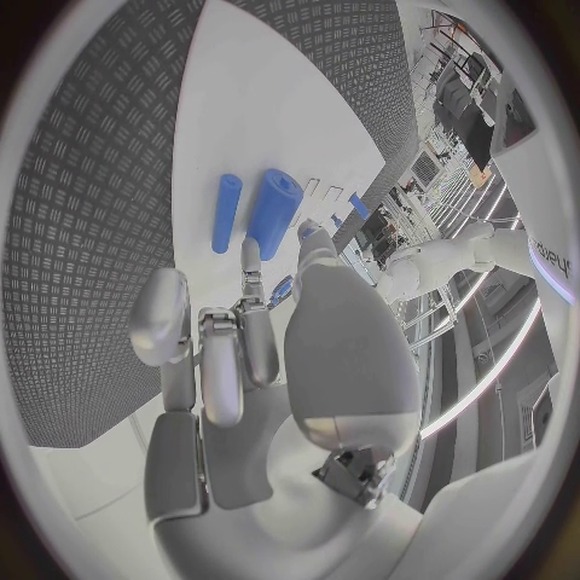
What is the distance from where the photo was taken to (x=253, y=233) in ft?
0.425

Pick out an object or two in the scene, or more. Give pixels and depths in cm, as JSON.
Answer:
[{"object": "cylinder", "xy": [274, 212], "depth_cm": 11.3}]

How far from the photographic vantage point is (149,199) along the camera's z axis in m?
0.071

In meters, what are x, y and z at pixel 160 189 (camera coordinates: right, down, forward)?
(-0.073, -0.047, 0.072)

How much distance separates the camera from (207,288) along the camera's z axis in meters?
0.166

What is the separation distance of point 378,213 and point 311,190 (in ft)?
5.709

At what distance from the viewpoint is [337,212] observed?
0.276 m

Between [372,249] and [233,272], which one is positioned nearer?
[233,272]

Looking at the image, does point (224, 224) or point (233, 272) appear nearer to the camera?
point (224, 224)

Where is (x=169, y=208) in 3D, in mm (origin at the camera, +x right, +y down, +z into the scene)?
(-74, -42, 86)

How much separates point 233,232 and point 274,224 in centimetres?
4.2

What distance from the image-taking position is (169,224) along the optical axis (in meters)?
0.093

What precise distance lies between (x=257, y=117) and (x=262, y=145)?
1.8 cm

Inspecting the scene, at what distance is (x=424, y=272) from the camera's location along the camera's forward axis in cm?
34.1

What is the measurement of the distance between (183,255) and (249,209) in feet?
0.206

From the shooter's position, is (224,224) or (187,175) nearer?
(187,175)

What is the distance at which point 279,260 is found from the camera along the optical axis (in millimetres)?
264

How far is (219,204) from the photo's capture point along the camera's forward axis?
9.5 centimetres
